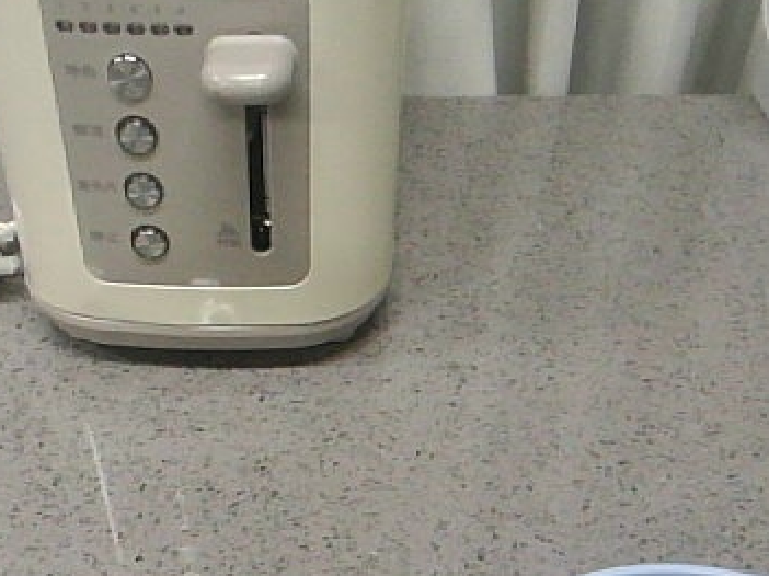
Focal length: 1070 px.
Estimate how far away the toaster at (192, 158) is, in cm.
37.9
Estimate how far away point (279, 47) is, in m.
0.33
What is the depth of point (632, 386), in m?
0.43
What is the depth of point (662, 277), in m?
0.48
